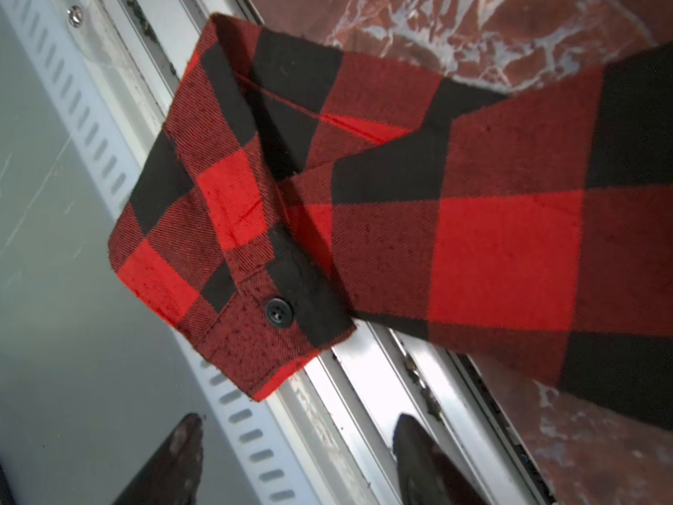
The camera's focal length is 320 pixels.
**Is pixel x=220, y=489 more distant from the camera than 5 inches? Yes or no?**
Yes

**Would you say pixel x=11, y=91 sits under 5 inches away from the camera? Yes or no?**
No

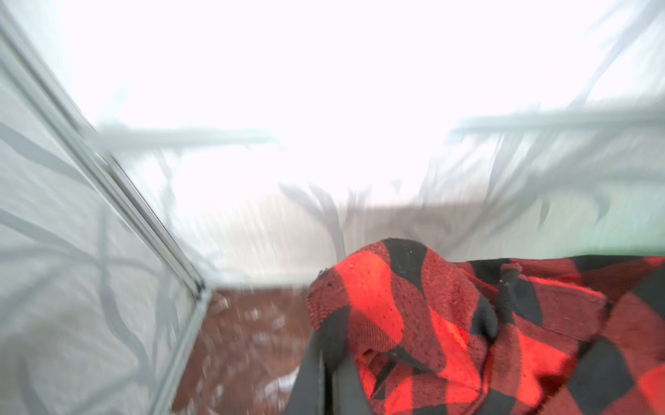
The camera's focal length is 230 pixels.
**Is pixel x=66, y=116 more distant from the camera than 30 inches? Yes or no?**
No

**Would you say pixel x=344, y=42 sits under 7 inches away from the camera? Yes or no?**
No

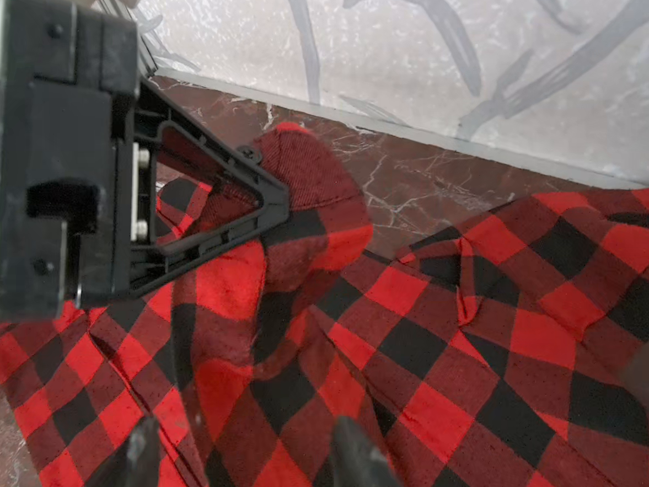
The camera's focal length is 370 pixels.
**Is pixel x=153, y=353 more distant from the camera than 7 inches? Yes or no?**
Yes

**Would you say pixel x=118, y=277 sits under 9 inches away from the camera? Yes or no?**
Yes

